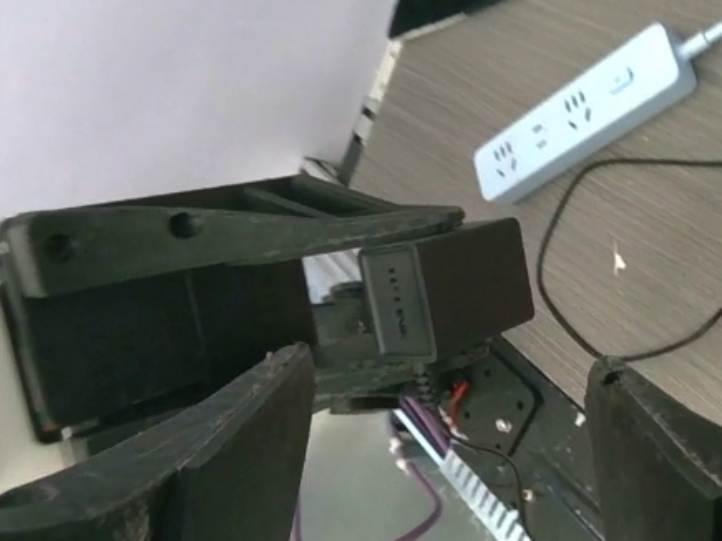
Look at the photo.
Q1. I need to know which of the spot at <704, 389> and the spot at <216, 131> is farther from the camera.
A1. spot at <216, 131>

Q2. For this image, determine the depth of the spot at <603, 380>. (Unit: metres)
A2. 0.126

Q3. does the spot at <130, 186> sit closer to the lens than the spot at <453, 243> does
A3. Nope.

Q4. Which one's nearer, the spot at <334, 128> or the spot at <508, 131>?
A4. spot at <508, 131>

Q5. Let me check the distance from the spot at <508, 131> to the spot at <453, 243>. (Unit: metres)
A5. 0.334

